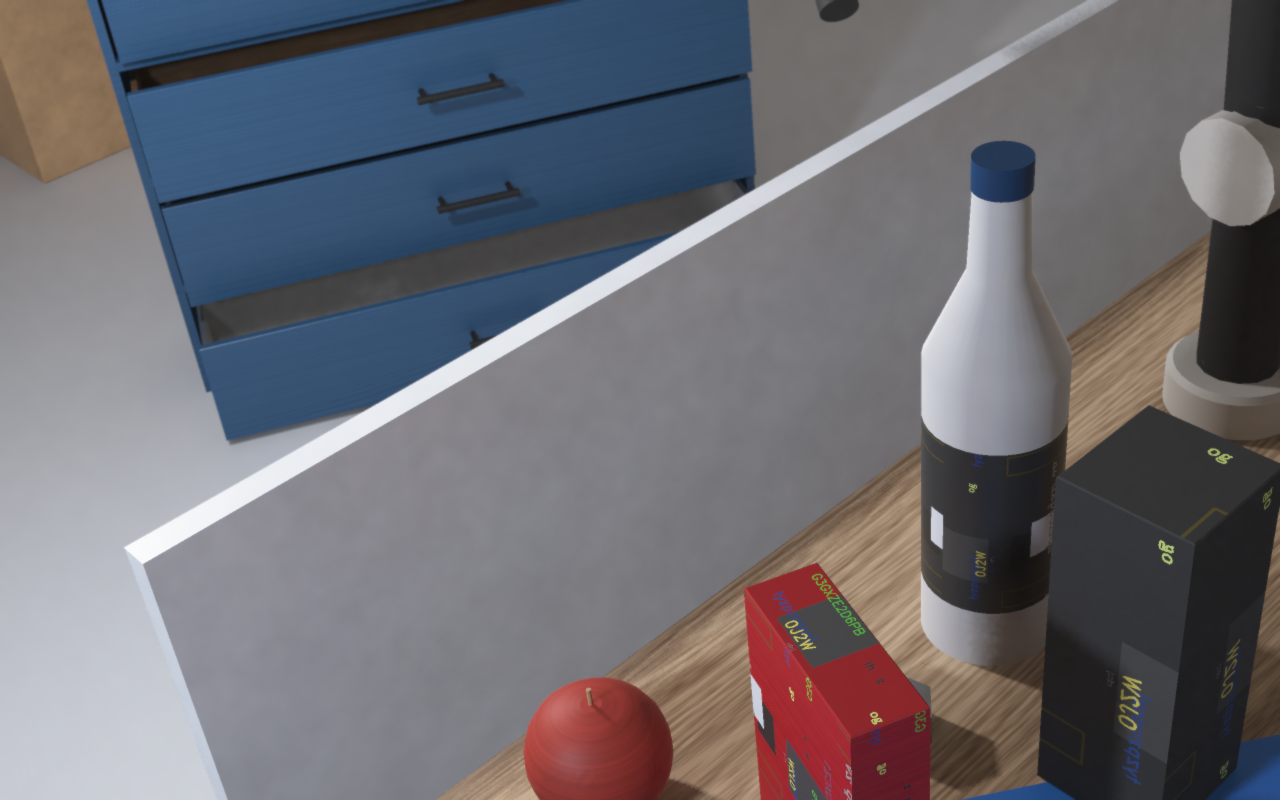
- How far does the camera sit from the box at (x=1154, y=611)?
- 74.9 cm
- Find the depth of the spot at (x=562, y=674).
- 119.9 cm
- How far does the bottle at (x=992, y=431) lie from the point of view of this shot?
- 84.5 cm
